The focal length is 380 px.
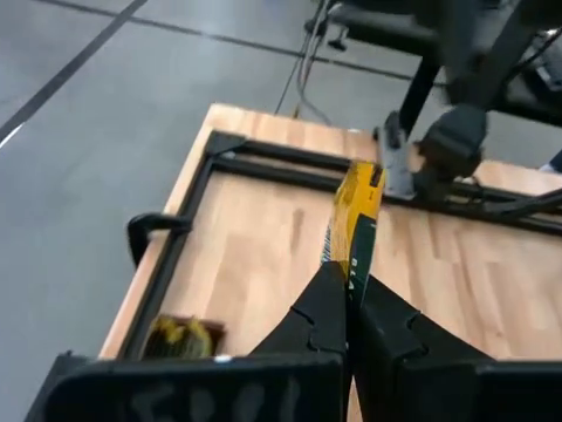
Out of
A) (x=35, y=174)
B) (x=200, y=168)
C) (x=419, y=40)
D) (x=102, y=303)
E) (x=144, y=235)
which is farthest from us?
(x=35, y=174)

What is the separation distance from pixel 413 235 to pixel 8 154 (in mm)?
1778

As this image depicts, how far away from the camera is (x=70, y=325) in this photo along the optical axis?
1.246 m

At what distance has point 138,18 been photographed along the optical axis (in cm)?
262.3

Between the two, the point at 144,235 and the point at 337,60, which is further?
the point at 337,60

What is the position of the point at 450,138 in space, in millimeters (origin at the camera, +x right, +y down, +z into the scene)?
(239, -102, 517)

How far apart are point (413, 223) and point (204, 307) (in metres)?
0.347

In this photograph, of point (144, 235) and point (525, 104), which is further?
point (525, 104)

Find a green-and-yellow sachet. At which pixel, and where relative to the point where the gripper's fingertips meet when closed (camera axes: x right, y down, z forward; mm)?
(353, 229), offset (-1, -16, -14)

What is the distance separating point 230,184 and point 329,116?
1.713m

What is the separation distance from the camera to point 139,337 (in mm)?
412

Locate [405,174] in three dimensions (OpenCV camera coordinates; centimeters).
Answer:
(21.5, -6.3, 63.6)

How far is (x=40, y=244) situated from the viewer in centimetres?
142.8

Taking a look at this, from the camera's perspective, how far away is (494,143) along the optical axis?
2.058 metres

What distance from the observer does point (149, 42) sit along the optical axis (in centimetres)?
243.7

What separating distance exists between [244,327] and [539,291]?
1.444 ft

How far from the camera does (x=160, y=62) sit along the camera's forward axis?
230.3 cm

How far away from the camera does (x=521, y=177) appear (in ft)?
2.306
